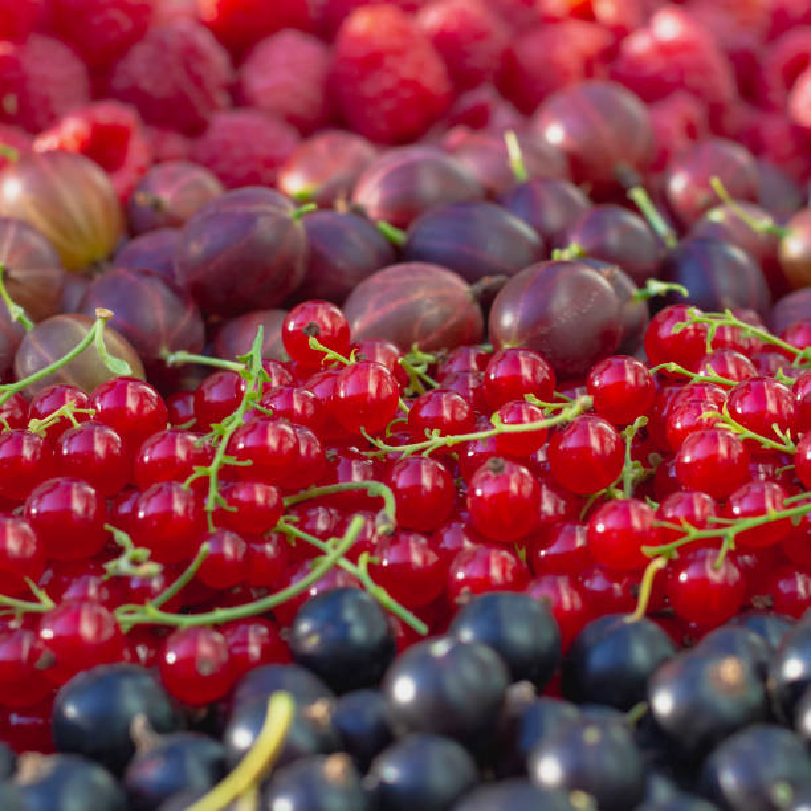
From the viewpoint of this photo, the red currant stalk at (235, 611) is 14.9 cm away.
